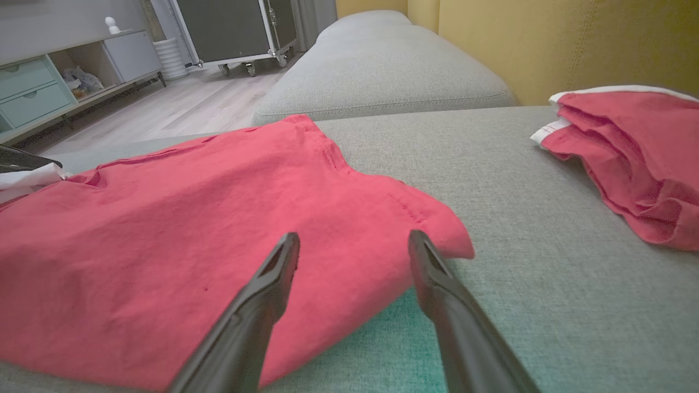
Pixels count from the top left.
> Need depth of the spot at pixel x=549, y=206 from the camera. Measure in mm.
~179 millimetres
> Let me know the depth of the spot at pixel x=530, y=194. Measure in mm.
~189 millimetres
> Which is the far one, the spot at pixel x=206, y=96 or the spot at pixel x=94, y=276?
The spot at pixel x=206, y=96
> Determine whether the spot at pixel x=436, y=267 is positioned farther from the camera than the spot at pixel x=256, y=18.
No
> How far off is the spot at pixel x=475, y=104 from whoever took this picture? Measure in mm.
~497 millimetres
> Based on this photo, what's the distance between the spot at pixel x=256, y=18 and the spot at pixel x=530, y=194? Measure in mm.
~2626 millimetres
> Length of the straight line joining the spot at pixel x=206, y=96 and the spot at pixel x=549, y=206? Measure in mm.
~2427 millimetres
